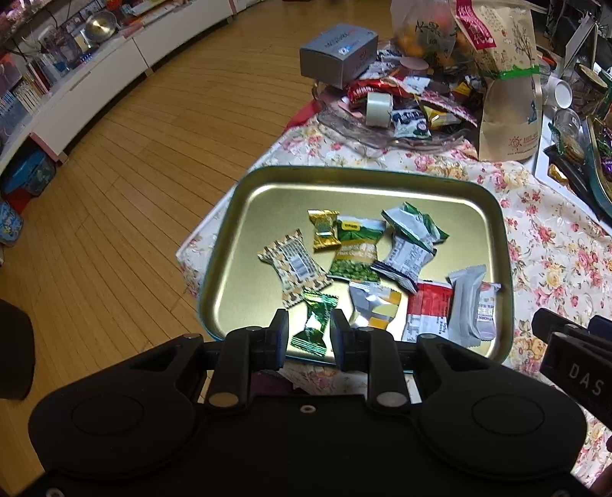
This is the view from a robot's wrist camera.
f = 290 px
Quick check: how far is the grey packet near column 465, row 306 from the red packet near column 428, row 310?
Approximately 0.036 m.
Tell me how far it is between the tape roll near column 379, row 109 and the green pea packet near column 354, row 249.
Approximately 0.182 m.
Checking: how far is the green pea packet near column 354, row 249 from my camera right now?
Approximately 0.274 m.
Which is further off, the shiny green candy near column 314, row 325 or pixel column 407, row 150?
Pixel column 407, row 150.
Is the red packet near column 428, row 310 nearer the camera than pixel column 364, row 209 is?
Yes.
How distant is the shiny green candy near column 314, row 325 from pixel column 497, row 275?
Approximately 0.196 m.
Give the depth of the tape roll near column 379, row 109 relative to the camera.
Approximately 0.315 m.
